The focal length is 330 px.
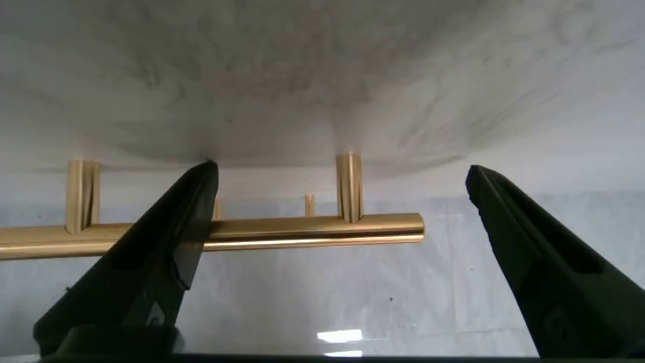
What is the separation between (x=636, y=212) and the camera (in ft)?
1.63

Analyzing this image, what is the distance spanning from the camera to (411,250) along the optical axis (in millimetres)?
475

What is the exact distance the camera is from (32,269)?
444 mm

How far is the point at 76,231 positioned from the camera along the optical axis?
0.409ft

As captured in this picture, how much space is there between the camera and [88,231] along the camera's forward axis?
125 mm

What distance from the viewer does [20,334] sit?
443 millimetres

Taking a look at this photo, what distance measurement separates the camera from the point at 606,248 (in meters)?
0.49

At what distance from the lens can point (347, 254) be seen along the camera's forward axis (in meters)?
0.47
